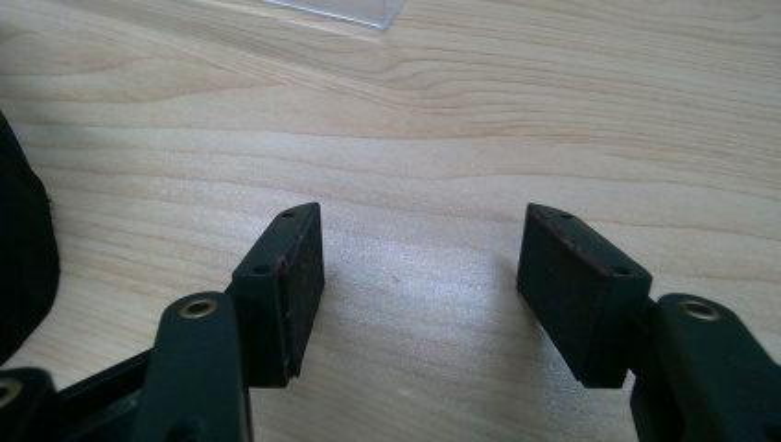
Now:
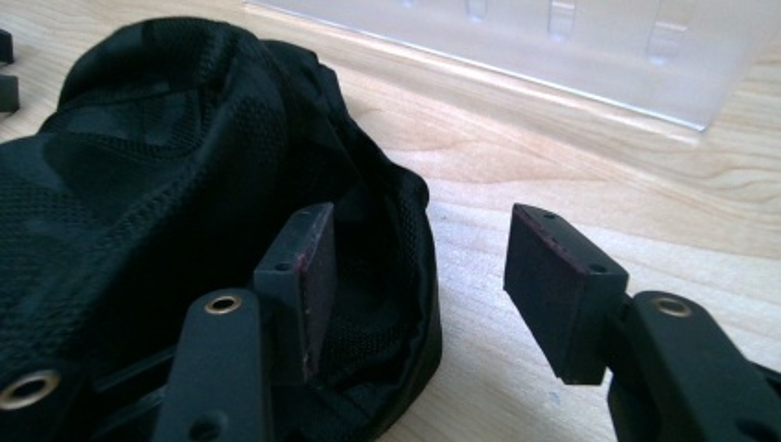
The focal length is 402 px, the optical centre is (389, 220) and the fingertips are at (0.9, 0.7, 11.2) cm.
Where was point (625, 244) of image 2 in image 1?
[292, 143]
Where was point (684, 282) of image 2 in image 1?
[345, 173]
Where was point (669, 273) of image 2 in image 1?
[332, 166]
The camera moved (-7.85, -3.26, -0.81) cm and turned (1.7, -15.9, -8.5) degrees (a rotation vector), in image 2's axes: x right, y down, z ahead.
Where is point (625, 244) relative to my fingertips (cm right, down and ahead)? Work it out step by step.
In image 1: (292, 143)
Lens distortion: small
With the camera's turn undone = (292, 143) rotated by (-1.7, 15.9, 8.5) degrees = (416, 152)
Shift in x = 416 - 625 = -209 px
Pixels from centre = 416 - 389 = 27 px
Depth = (focal length * move right - pixels from centre * move ahead) / shift = (402 * (-7.85) - 27 * (-0.81)) / (-209) = (-3155.7 - (-21.87)) / (-209) = -3133.83 / (-209) = 15.0 cm
Right of the camera = (x - centre x) * depth / focal length = (625 - 389) * 15.0 / 402 = 8.8 cm
Down from the camera = (y - centre y) * depth / focal length = (244 - 220) * 15.0 / 402 = 0.9 cm
Offset = (right, down, depth) - fingertips = (8.8, 0.9, 15.0) - (0.9, 0.7, 11.2) = (7.9, 0.2, 3.8) cm
Is that point where the fingertips would close? no
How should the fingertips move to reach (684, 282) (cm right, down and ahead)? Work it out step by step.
In image 1: (345, 173)
Lens distortion: small
With the camera's turn undone = (345, 173) rotated by (-1.7, 15.9, 8.5) degrees = (464, 187)
Shift in x = 464 - 684 = -220 px
Pixels from centre = 464 - 389 = 75 px
Depth = (focal length * move right - pixels from centre * move ahead) / shift = (402 * (-7.85) - 75 * (-0.81)) / (-220) = (-3155.7 - (-60.75)) / (-220) = -3094.95 / (-220) = 14.1 cm
Right of the camera ≈ 10.5 cm
Down from the camera ≈ 2.2 cm
Offset = (right, down, depth) - fingertips = (10.5, 2.2, 14.1) - (0.9, 0.7, 11.2) = (9.6, 1.5, 2.9) cm
Is that point where the fingertips would close? no
